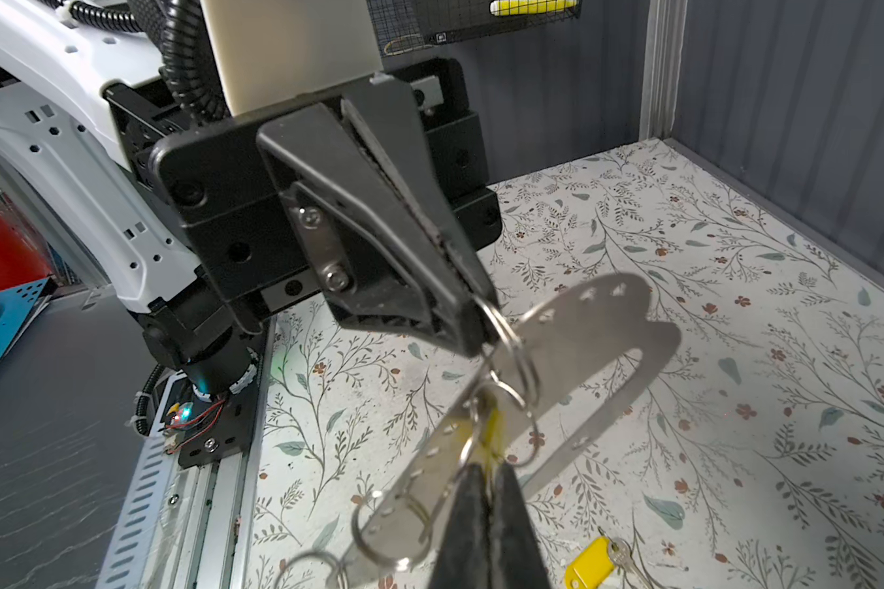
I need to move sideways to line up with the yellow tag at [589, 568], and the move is 7.9 cm to the right.
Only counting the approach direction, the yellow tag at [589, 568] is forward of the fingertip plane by 13.4 cm.
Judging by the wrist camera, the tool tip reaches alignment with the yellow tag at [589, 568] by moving down.
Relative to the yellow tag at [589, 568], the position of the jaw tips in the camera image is higher.
